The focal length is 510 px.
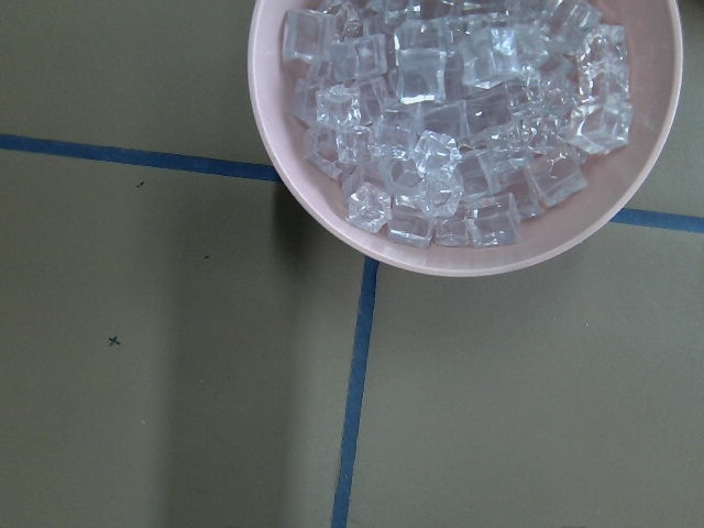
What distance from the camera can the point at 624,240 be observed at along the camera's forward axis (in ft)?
1.111

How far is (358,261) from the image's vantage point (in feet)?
1.130

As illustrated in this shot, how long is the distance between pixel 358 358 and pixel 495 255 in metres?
0.127

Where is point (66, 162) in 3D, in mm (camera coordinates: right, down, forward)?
(-196, -68, 347)

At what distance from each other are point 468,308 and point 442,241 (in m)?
0.076

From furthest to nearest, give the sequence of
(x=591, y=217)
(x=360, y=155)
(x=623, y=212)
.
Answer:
(x=623, y=212)
(x=360, y=155)
(x=591, y=217)

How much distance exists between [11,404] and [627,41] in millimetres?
447

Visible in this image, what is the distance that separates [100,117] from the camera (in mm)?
345

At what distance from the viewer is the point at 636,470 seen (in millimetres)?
345

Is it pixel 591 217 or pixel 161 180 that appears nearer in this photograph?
pixel 591 217

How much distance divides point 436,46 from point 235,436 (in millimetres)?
278

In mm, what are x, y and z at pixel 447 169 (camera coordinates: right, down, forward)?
(51, -50, 276)

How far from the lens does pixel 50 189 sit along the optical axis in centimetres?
34.8

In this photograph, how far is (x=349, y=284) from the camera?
0.345m

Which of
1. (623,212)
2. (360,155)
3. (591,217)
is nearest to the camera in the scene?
(591,217)

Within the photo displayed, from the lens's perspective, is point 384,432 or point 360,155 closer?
point 360,155

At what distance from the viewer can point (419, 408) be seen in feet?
1.139

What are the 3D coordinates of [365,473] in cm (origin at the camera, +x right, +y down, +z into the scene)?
(0.8, 14.5, 35.0)

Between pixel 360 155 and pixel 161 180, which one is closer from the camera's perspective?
pixel 360 155

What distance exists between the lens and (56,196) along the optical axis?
0.348m

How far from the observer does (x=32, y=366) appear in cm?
35.4

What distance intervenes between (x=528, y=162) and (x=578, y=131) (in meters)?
0.029

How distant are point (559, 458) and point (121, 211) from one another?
0.342 m
